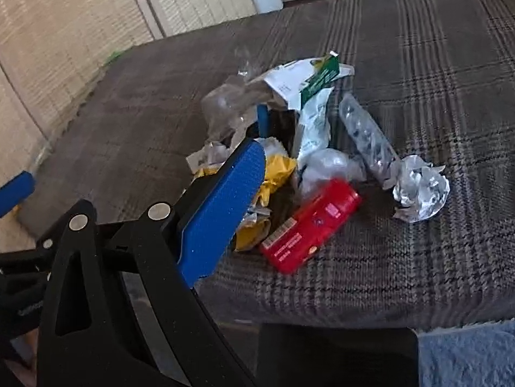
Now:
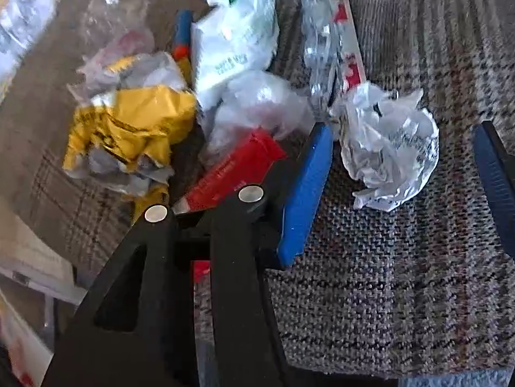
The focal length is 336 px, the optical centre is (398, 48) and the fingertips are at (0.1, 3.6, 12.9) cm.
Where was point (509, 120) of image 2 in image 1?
[470, 167]
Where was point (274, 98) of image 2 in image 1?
[341, 162]
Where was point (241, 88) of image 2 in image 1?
[323, 157]
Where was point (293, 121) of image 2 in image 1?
[351, 175]
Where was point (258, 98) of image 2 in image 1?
[333, 162]
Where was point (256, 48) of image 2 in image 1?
[320, 136]
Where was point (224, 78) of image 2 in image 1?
[308, 152]
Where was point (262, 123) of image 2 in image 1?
[333, 177]
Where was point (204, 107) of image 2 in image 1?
[299, 168]
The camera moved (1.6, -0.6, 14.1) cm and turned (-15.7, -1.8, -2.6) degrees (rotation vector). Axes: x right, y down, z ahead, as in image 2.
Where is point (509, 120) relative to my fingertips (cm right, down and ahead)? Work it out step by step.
In image 1: (470, 167)
Lens distortion: too large to triangulate
Depth by eye ≈ 15.4 cm
Right of the camera ≈ 5.4 cm
Down from the camera ≈ 3.5 cm
Offset = (right, down, depth) - fingertips = (5.4, 3.5, 15.4) - (0.1, 3.6, 12.9) = (5.3, -0.1, 2.5) cm
Is that point where the fingertips would close? no
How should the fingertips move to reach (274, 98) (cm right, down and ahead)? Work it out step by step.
In image 1: (341, 162)
Lens distortion: small
With the camera's turn undone = (341, 162) rotated by (15.7, 1.8, 2.6) degrees = (352, 63)
Disparity in x = 352 - 274 = 78 px
Pixels from centre = 352 - 398 = -46 px
Depth = (focal length × move right - pixels from centre × move ahead) / disparity = (336 × 1.6 - (-46) × 14.1) / 78 = (537.6 - (-648.6)) / 78 = 1186.2 / 78 = 15.2 cm
Right of the camera ≈ -6.0 cm
Down from the camera ≈ 2.4 cm
Offset = (right, down, depth) - fingertips = (-6.0, 2.4, 15.2) - (0.1, 3.6, 12.9) = (-6.1, -1.2, 2.3) cm
Is that point where the fingertips would close? no
